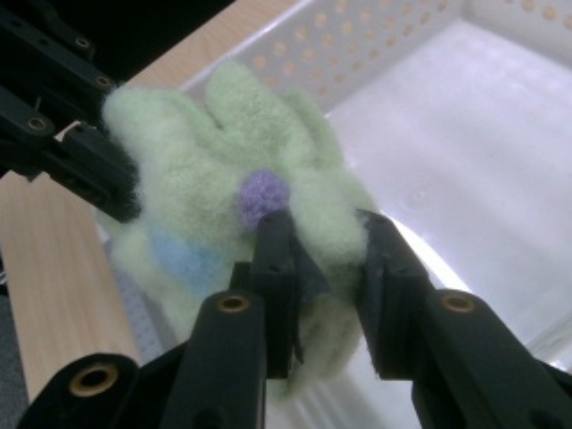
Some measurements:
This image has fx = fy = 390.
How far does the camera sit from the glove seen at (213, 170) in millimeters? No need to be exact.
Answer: About 96 millimeters
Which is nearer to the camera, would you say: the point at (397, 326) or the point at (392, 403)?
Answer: The point at (397, 326)
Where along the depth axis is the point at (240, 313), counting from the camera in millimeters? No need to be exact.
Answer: About 64 millimeters
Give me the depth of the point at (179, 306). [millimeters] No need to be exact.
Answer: About 104 millimeters
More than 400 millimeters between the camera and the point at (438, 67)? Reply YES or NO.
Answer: NO
